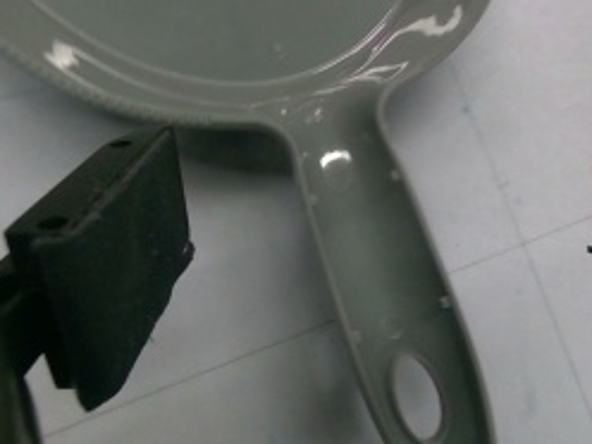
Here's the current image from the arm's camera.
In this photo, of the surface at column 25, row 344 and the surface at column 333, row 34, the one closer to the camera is the surface at column 25, row 344.
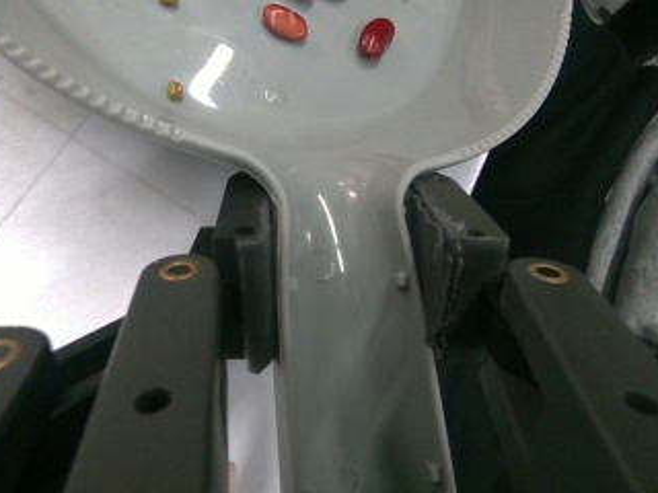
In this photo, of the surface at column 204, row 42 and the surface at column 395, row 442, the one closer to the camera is the surface at column 395, row 442.
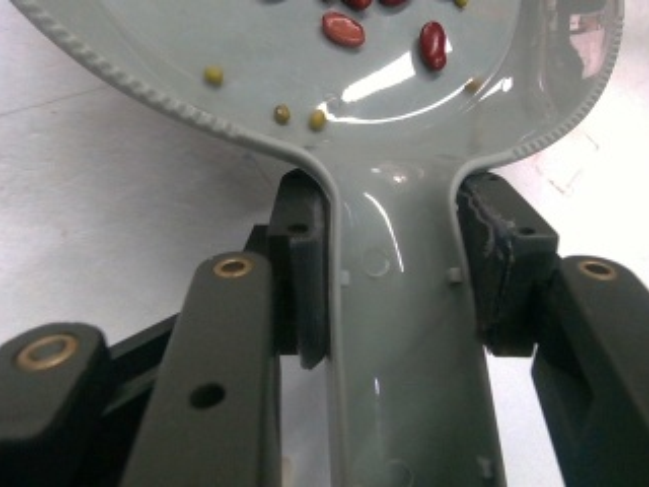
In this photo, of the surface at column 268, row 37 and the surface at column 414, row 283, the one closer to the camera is the surface at column 414, row 283.
